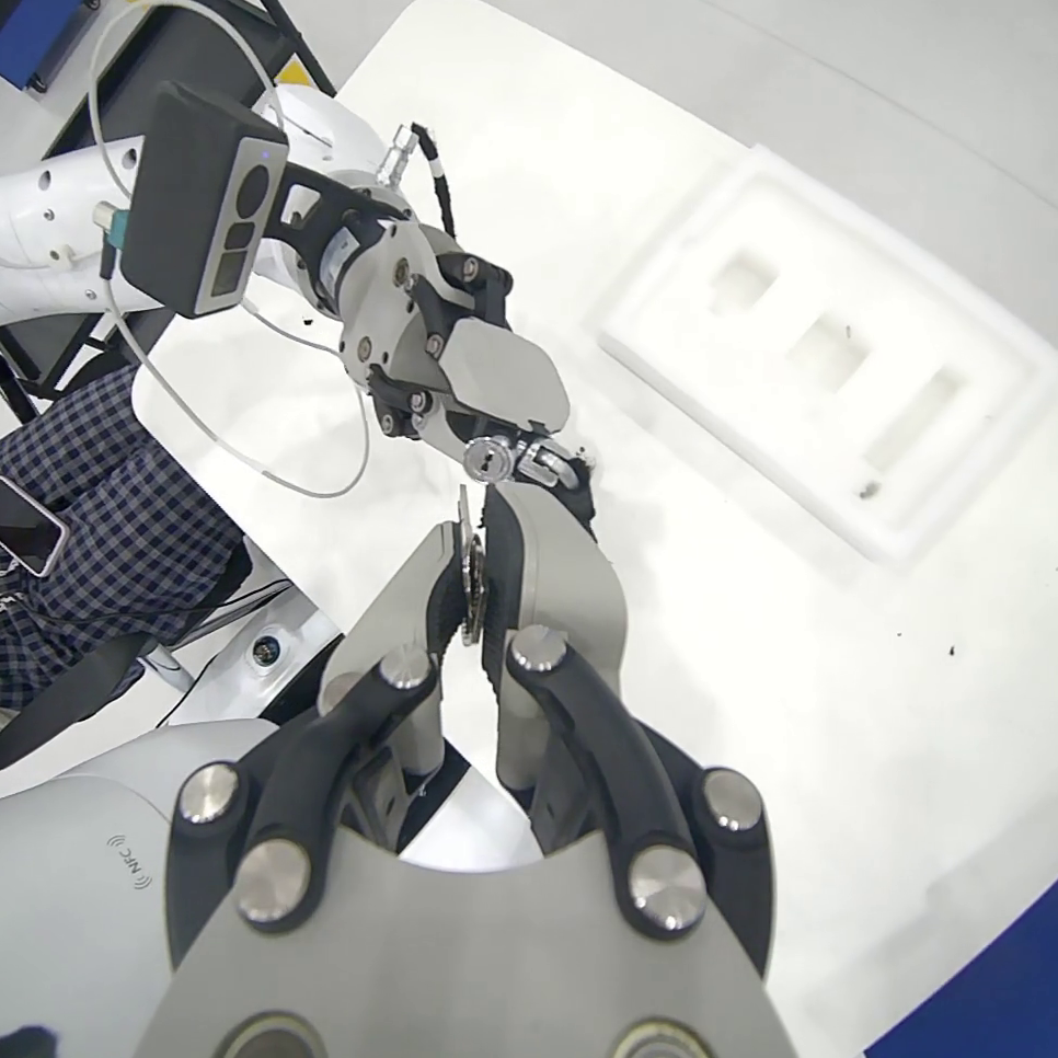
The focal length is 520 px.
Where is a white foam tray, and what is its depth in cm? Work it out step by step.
Pixel: (809, 336)
Edges: (672, 225), (991, 476)
Span in the image = √((991 - 672)² + (476 - 225)²) = 406 px
Actual span ≈ 32.8 cm
Depth = focal length × actual span / span in the image = 520 × 32.8 / 406 = 42.0 cm
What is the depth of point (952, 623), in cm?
41.4
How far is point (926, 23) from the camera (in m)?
0.957
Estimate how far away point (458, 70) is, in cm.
52.8
